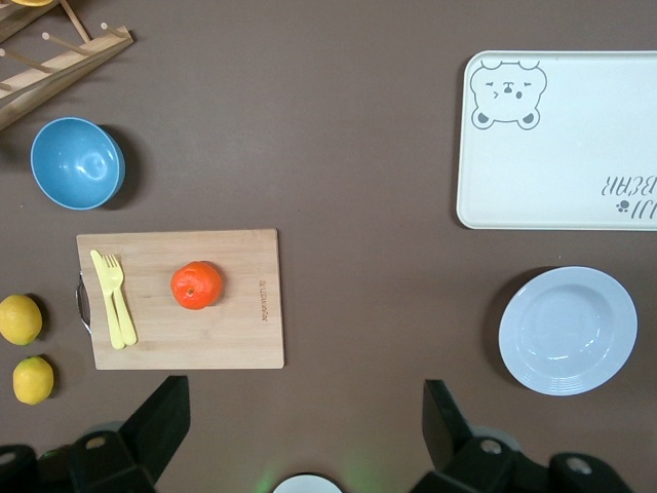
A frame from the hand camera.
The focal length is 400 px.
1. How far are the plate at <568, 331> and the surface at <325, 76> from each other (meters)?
0.577 meters.
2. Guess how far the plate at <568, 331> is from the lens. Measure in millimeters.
667 millimeters.
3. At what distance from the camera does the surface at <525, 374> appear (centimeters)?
66.3 centimeters.
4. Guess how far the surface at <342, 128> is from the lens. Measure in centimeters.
62.2 centimeters.
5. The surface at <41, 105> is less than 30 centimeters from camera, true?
No.
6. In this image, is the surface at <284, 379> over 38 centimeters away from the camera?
Yes.
